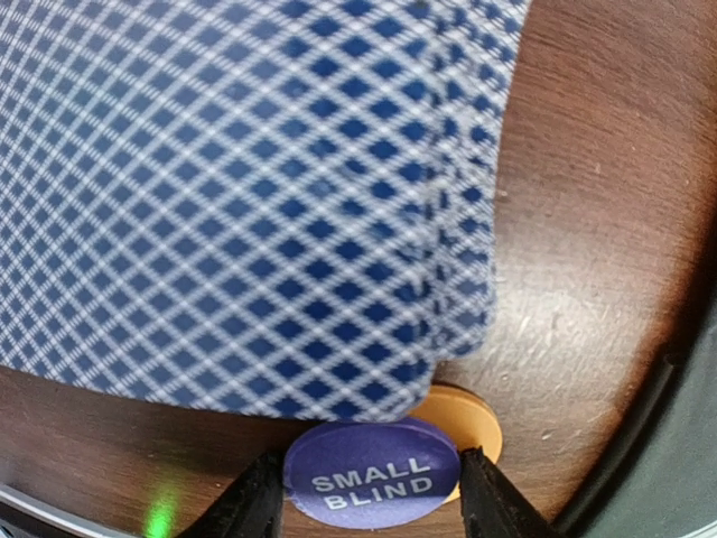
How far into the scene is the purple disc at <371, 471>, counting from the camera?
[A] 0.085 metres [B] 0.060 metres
A
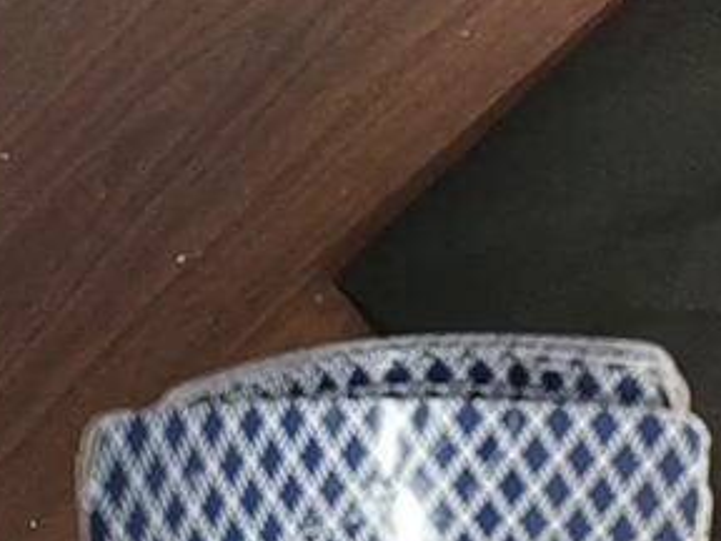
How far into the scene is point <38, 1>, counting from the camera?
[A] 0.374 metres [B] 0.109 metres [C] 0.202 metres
A
